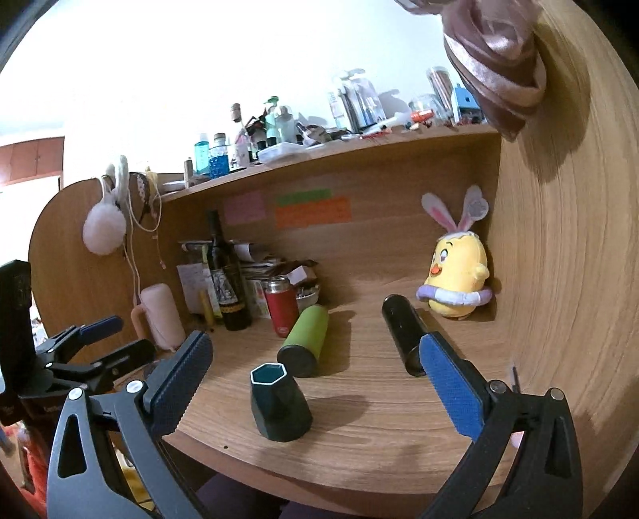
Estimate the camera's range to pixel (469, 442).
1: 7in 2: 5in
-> 1
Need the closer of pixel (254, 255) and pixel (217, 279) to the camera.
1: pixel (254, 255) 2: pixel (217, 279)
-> 2
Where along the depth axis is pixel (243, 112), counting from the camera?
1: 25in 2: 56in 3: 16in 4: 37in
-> 1
